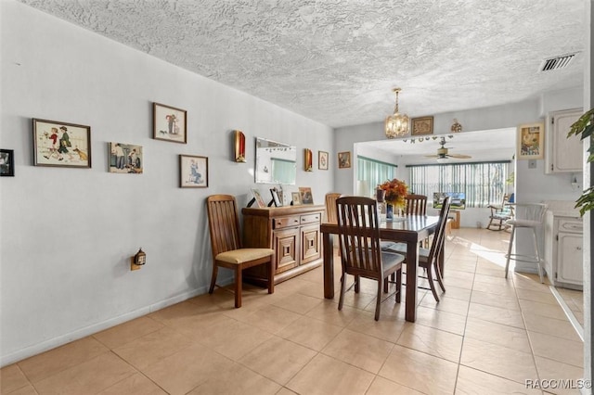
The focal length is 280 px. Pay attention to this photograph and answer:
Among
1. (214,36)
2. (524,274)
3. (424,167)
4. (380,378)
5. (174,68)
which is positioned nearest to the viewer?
(380,378)

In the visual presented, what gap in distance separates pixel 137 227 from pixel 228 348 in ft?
4.56

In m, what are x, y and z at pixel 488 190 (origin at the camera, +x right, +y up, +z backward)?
(6.00, 0.22, -8.64)

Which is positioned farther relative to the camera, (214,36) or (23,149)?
(214,36)

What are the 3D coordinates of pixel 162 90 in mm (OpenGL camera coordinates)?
(-1353, 1081, -2783)

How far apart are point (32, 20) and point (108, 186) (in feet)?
4.18

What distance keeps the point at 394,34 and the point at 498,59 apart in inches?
50.5

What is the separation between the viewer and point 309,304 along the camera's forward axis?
2889mm

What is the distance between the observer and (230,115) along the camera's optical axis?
11.5 feet

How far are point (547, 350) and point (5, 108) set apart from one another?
13.8 ft

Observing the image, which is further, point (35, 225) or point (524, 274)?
point (524, 274)

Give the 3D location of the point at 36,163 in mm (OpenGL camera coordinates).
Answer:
(-1873, 244, -1985)

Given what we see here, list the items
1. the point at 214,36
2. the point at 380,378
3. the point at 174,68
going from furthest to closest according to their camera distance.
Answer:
the point at 174,68 → the point at 214,36 → the point at 380,378

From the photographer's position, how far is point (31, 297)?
1.99 metres

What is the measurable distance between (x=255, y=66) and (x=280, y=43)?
0.55 meters

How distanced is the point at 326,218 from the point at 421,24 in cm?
364

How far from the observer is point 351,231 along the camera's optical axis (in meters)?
2.61

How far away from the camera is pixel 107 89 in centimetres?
237

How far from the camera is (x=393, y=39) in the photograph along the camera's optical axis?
7.71 feet

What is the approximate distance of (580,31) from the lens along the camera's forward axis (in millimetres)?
2229

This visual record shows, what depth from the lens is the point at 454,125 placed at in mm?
4516

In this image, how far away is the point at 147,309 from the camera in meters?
2.66

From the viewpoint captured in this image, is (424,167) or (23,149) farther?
(424,167)
